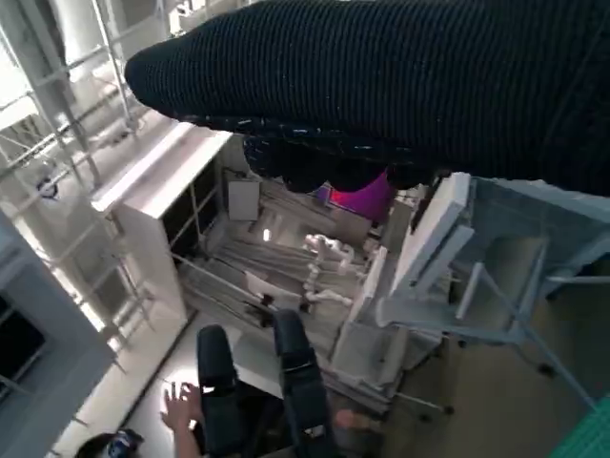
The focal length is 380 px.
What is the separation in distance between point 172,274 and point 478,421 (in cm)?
279.5

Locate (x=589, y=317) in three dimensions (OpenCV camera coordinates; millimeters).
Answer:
(1154, 362, 1543)

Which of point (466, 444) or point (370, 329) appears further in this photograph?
point (370, 329)

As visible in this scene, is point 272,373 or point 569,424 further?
point 272,373

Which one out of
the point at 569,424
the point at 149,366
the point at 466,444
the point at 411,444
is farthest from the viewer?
the point at 149,366

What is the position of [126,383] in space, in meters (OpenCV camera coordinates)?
(-1.893, 1.656, 4.065)

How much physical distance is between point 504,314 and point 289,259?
388.1 centimetres

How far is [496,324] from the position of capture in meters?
1.26

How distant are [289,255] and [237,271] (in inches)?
27.53

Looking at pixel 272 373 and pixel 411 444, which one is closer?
pixel 411 444

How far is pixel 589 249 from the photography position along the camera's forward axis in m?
1.59

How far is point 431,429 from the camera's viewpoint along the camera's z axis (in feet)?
8.75

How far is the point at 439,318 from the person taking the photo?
1355 mm

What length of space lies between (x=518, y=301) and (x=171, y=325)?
3991 mm

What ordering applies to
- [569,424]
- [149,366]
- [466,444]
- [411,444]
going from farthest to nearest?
[149,366] → [411,444] → [466,444] → [569,424]

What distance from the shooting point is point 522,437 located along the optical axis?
166.9 cm

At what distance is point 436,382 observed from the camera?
9.619 ft

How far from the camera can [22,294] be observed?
2490 millimetres

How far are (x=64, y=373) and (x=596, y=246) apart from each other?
11.554 ft

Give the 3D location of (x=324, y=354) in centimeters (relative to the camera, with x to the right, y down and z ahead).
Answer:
(23.6, 145.2, 438.6)

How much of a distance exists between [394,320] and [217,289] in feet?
11.65

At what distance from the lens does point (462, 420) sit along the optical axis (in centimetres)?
227.4

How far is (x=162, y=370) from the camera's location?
4217 mm
